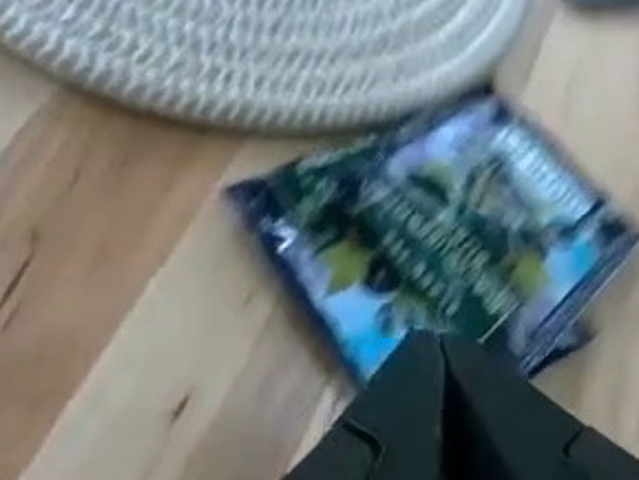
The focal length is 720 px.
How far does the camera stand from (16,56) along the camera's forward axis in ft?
0.573

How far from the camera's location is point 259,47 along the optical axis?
0.619 ft

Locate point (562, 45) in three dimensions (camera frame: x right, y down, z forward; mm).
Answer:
(81, -65, 231)

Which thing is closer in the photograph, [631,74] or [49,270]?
[49,270]

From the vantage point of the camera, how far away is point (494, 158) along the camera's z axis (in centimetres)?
19.0

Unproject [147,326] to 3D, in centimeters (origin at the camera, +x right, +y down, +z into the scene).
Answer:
(-3.5, 1.8, 15.0)

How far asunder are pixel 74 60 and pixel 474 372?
0.127 m

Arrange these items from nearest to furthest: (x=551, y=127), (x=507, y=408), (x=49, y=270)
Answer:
1. (x=507, y=408)
2. (x=49, y=270)
3. (x=551, y=127)

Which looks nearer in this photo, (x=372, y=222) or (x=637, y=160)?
(x=372, y=222)

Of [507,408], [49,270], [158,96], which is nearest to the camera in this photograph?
[507,408]

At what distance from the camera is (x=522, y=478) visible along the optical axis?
6.3 centimetres

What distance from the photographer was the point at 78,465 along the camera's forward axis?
0.439ft

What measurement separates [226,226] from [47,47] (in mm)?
59

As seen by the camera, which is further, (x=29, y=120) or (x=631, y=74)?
(x=631, y=74)

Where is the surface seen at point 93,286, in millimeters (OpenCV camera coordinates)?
(-46, 10, 152)

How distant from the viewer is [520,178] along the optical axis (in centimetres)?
18.8

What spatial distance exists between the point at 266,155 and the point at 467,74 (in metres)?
0.067

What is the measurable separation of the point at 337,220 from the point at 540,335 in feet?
0.181

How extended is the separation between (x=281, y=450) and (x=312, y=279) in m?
0.037

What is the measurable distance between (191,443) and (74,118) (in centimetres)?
8.0

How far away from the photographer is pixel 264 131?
7.14 inches

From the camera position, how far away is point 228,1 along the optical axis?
19.4 centimetres

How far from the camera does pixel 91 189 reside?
0.163 meters
